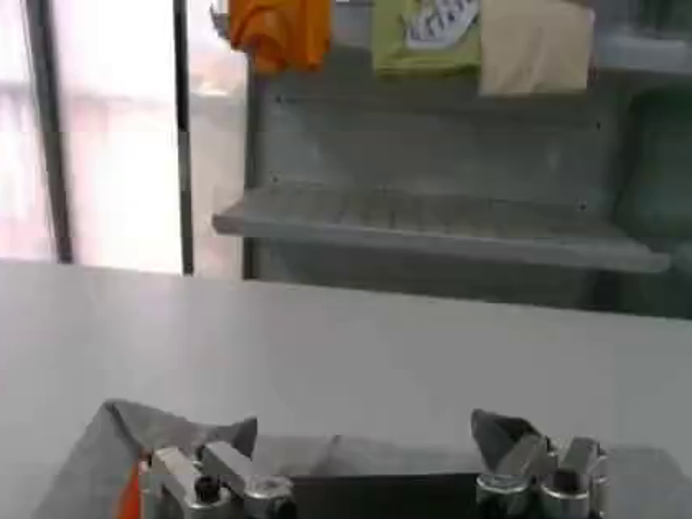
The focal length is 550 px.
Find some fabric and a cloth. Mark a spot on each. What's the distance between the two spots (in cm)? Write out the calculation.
Fabric: at (424, 30), depth ≈ 94.8 cm
Cloth: at (537, 32), depth ≈ 93.9 cm
Difference in the image plane ≈ 19.6 cm
Depth difference = 94.8 − 93.9 = 0.9 cm
Total distance = √(difference in the image plane² + depth difference²) = √(19.6² + 0.9²) = 19.6 cm
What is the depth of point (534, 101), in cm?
132.0
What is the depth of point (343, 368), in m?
0.41
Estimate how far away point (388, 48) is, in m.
0.95
